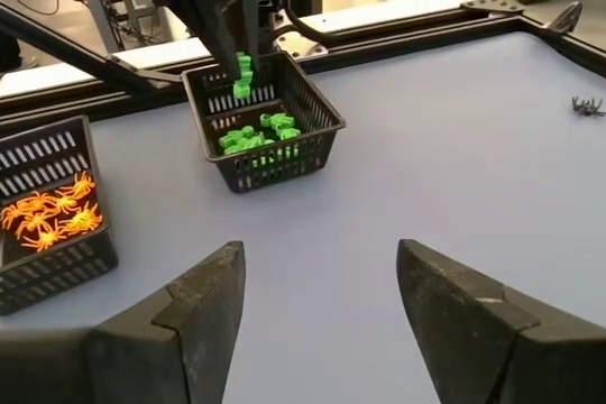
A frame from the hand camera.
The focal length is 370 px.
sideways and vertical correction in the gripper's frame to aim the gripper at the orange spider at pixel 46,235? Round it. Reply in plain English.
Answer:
Go 20 centimetres left and 7 centimetres down.
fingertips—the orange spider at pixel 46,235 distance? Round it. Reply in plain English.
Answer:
Estimated at 27 centimetres.
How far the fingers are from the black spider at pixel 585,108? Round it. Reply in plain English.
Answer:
About 40 centimetres.
